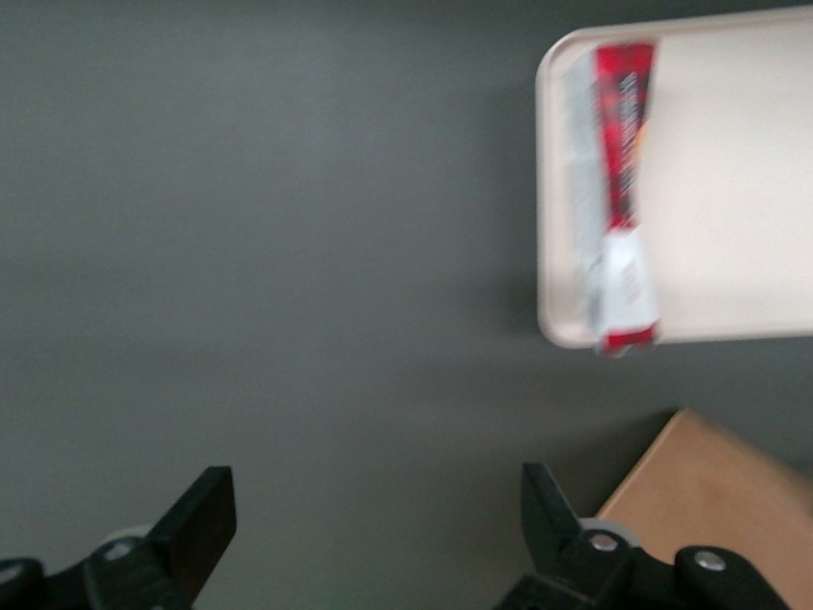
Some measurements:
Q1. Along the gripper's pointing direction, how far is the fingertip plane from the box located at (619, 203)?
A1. 7.5 inches

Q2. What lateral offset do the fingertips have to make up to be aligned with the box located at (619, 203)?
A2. 6.1 inches to the right

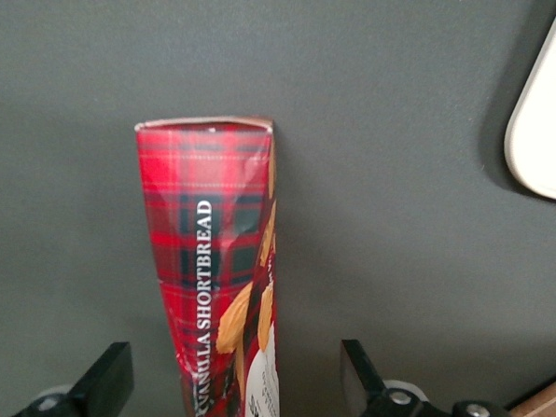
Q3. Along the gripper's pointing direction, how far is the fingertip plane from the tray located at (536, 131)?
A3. 2.0 inches

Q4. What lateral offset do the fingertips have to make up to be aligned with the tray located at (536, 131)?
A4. 6.5 inches to the right

